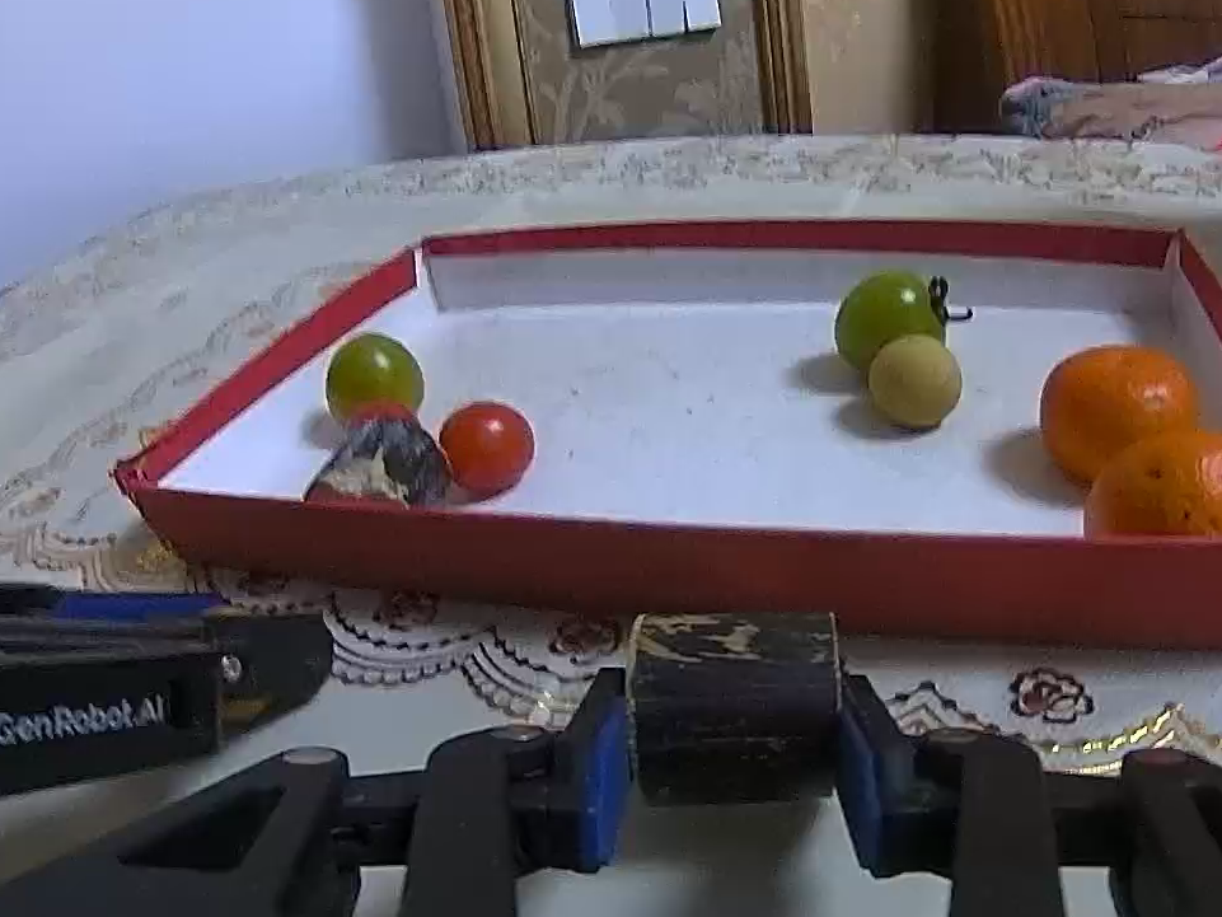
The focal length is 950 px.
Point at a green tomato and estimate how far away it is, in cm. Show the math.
Location: (888, 307)
Opposite edges: (835, 338), (932, 296)
Apparent span = √((932 − 835)² + (338 − 296)²) = 106 px
True span ≈ 3.4 cm
Depth = focal length × true span ÷ apparent span = 950 × 3.4 ÷ 106 = 30.5 cm
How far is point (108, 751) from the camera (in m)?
0.119
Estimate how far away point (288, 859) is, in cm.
6.6
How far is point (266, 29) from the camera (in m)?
0.876
